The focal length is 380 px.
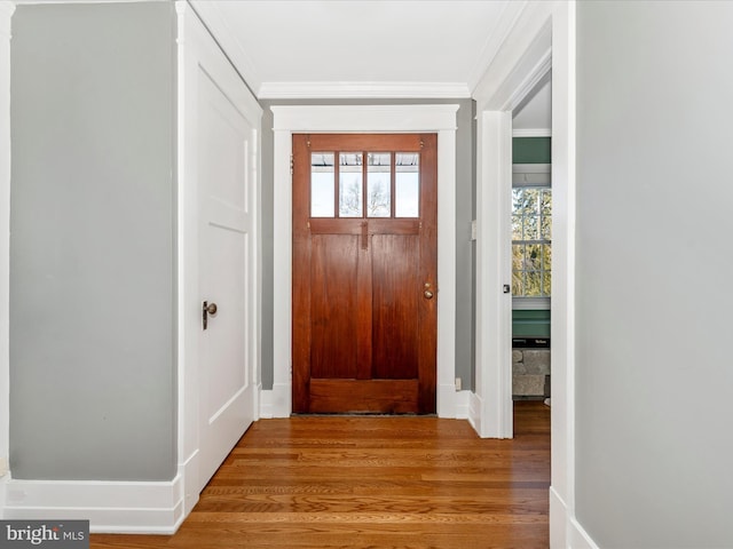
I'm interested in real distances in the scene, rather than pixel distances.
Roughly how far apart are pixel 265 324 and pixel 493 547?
1.90 meters

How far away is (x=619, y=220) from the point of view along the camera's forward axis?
3.69 ft

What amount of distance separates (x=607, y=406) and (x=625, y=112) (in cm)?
88

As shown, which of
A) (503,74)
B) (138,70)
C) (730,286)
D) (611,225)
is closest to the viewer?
(730,286)

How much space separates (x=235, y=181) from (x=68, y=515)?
179cm

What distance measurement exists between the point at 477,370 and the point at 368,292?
914 mm

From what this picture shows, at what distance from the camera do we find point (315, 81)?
261 cm

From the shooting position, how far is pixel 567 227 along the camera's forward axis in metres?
1.38

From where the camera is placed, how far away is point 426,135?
2.74m

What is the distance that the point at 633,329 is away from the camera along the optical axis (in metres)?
1.07

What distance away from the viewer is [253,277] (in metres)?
2.63

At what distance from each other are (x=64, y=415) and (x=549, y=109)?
11.9ft

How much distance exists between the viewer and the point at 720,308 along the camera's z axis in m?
0.81

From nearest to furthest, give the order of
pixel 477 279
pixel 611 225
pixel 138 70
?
pixel 611 225 < pixel 138 70 < pixel 477 279

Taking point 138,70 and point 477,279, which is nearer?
point 138,70

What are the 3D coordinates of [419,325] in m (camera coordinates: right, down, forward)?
(0.38, 0.37, 2.75)

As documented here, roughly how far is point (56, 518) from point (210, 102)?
196 centimetres

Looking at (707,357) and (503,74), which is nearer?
(707,357)

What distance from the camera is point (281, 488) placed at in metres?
1.85

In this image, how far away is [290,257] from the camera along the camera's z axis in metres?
2.75

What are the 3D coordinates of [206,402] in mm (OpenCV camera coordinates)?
(-790, 631, 1883)

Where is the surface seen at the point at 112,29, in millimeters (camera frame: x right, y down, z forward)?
(-1042, -1009, 1564)
